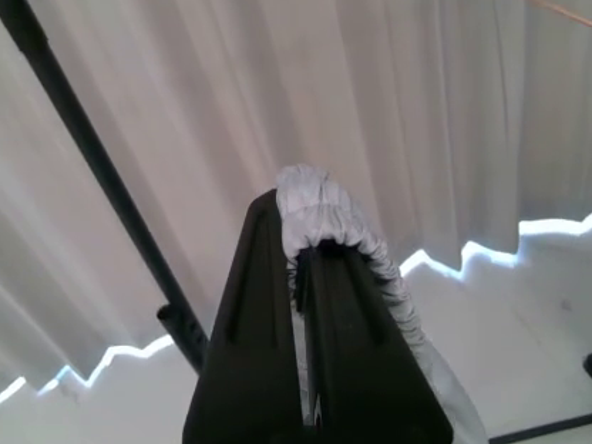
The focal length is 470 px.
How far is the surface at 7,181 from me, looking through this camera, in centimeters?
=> Estimated at 105.7 centimeters.
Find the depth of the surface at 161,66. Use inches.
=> Around 38.6 inches.
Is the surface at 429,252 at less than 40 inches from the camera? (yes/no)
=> no
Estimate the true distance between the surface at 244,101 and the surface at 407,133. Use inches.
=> About 17.1 inches apart.
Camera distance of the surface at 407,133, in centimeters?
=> I'd estimate 121.2 centimeters.
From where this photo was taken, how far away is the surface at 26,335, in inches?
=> I'd say 52.9 inches.
